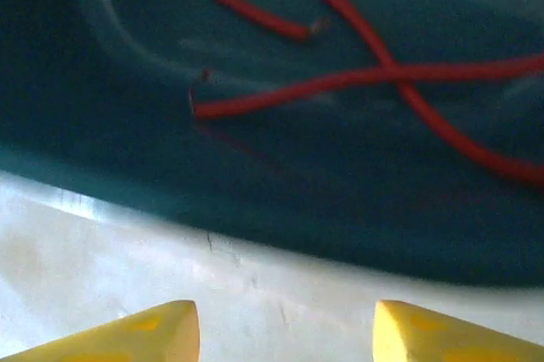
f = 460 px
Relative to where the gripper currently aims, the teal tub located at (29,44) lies 6 centimetres left and 5 centimetres up.
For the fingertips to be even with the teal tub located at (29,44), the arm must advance 4 centimetres.
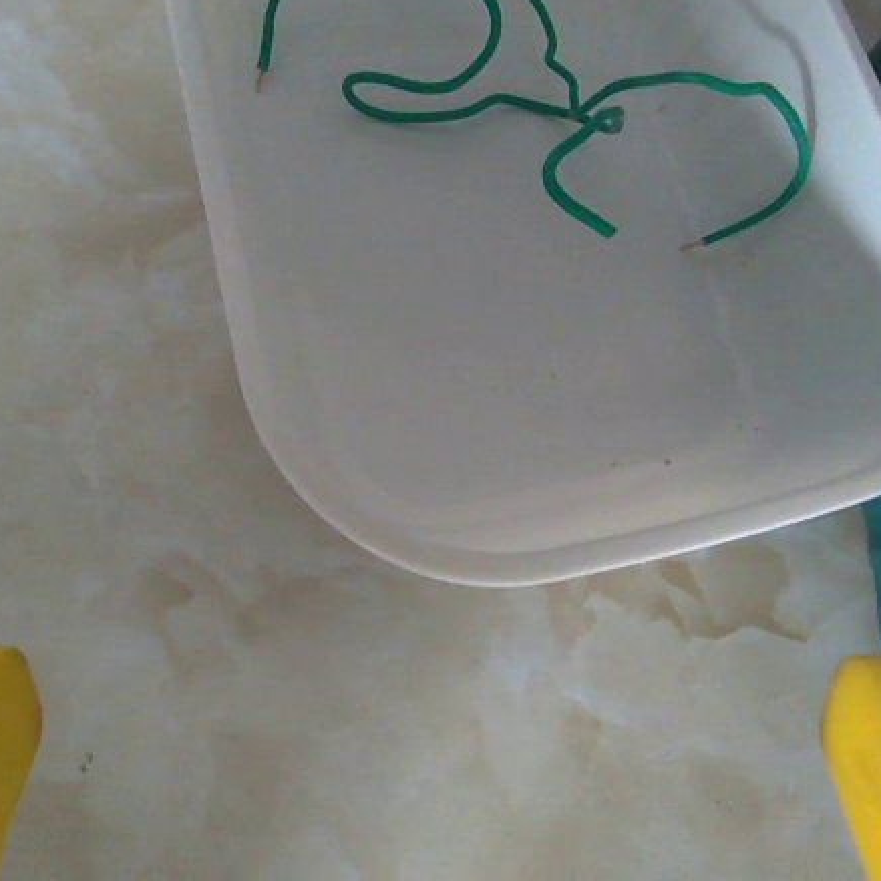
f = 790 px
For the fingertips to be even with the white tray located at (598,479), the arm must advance 12 centimetres.
